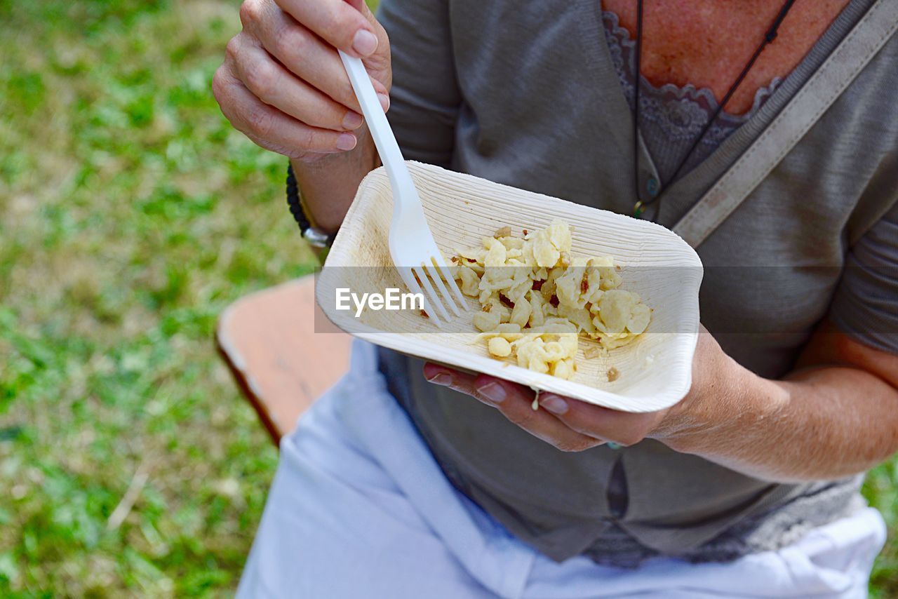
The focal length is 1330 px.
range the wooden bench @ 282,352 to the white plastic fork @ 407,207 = 36.8 cm
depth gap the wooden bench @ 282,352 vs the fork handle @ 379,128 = 35.7 cm
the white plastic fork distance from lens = 63.5 cm
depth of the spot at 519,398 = 58.3 cm
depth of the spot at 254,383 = 96.1 cm
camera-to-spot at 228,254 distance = 133.2 cm
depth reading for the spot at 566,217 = 64.9 cm
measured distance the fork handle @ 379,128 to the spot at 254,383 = 38.4 cm
